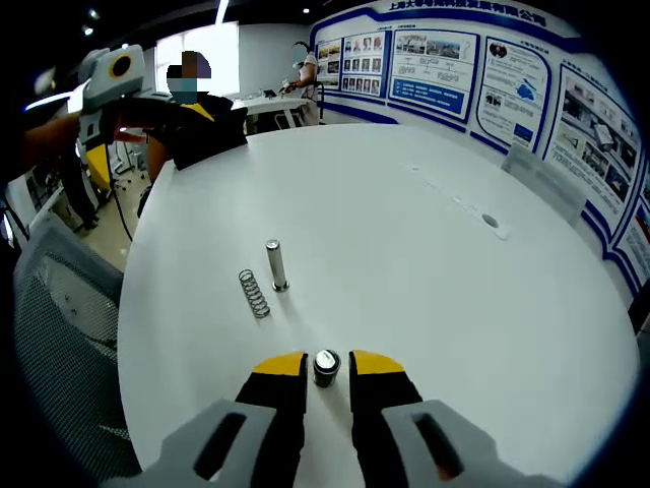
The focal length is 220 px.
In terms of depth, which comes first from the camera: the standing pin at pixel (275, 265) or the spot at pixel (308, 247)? The standing pin at pixel (275, 265)
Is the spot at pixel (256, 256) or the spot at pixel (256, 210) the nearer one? The spot at pixel (256, 256)
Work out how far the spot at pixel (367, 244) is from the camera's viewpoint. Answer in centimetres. 25.9 cm
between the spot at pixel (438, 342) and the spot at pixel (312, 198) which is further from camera The spot at pixel (312, 198)
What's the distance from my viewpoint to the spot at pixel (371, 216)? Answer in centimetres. 30.2 cm
